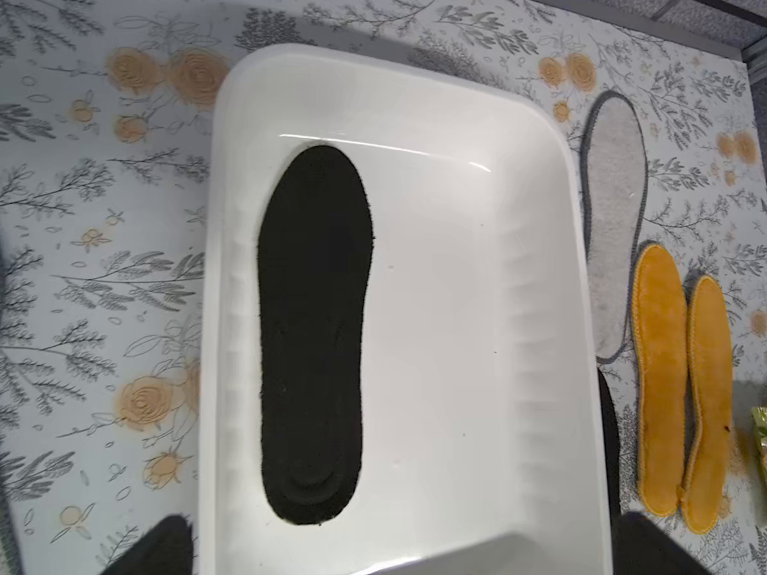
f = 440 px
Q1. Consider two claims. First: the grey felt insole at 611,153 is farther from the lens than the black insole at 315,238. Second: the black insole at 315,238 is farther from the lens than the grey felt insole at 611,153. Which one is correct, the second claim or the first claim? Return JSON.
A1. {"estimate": "the first claim"}

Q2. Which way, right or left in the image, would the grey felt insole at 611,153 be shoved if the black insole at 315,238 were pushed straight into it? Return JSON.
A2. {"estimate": "right"}

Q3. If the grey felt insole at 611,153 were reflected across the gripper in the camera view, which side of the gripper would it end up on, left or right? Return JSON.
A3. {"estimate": "left"}

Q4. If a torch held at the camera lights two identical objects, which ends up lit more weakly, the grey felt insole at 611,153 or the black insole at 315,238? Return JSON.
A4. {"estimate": "the grey felt insole"}

